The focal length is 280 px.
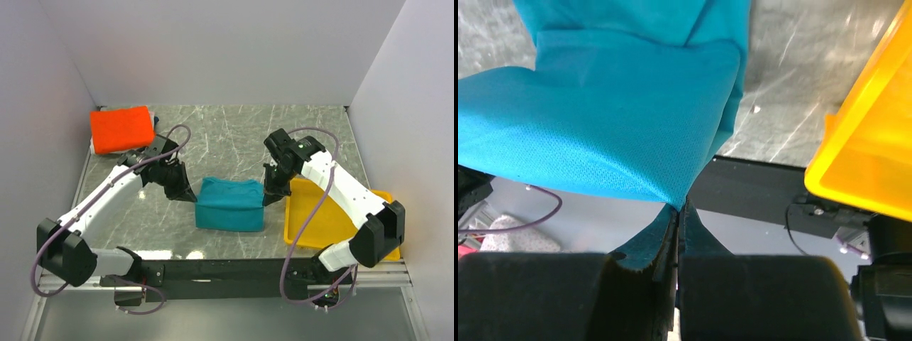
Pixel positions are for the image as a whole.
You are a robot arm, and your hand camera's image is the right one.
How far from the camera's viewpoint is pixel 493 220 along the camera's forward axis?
0.782 m

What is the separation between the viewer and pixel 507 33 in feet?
0.996

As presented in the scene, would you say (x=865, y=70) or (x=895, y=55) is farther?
(x=865, y=70)

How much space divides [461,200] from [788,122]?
1.495ft

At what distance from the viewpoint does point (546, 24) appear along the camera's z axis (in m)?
0.269

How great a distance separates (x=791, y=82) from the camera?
247 millimetres

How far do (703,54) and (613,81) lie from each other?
3.10 inches

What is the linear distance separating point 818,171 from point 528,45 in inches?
12.87

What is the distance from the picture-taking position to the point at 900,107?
0.231m

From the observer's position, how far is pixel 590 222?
622 millimetres

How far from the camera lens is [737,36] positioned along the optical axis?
0.226 meters

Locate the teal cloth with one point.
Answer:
[621,135]

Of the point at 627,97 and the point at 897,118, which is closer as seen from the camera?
the point at 627,97

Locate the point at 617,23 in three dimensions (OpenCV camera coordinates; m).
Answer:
(-0.065, -0.129, 0.246)

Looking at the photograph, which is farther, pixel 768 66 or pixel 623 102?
pixel 768 66

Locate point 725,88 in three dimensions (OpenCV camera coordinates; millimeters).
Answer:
(26, -60, 206)

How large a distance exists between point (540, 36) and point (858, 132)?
12.55 inches

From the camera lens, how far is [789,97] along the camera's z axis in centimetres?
25.7
